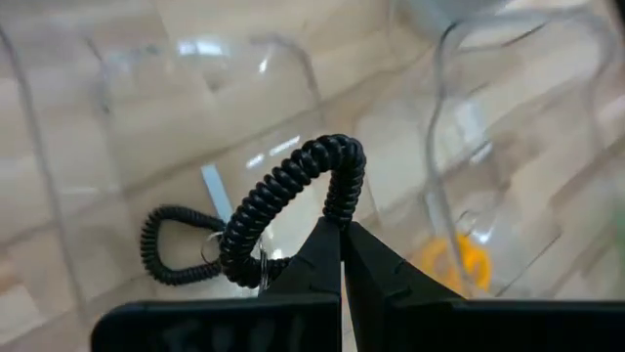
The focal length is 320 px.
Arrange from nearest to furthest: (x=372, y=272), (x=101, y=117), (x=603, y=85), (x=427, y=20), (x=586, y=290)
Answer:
(x=372, y=272)
(x=101, y=117)
(x=427, y=20)
(x=586, y=290)
(x=603, y=85)

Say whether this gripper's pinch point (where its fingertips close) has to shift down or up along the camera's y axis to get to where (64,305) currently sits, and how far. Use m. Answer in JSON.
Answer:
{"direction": "down", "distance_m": 0.051}

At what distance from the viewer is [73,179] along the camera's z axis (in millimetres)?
181

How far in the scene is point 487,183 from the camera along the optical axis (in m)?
0.305

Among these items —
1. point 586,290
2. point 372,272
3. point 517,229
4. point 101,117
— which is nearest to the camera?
point 372,272

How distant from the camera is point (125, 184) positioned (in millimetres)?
191

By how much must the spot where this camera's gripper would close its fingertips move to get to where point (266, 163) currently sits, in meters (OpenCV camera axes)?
(-0.045, -0.030, 0.116)

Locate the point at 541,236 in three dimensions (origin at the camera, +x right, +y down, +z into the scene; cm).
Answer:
(23.6, 5.9, 32.6)

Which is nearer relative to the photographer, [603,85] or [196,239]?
[196,239]

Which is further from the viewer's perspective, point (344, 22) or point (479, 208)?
point (479, 208)

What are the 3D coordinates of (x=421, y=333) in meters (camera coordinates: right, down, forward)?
(0.016, 0.023, 0.048)

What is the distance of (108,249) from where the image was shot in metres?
0.184

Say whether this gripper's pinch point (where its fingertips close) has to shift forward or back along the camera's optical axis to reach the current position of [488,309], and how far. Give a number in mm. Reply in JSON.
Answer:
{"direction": "back", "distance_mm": 73}

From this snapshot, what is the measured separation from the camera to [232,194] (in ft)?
0.703

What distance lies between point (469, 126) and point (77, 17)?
0.319 meters

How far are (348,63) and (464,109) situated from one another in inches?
5.06

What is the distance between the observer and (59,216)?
6.96 inches

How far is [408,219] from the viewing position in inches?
10.46

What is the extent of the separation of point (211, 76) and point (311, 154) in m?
0.153

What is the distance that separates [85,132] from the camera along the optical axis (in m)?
0.186

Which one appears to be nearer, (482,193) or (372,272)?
(372,272)

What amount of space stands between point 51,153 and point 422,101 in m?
0.276

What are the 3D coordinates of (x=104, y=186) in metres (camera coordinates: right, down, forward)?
(-0.125, 0.004, 0.187)

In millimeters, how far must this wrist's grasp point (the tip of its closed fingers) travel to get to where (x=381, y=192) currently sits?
156

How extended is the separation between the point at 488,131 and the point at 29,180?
36.4 centimetres

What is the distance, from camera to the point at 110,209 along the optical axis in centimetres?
18.7
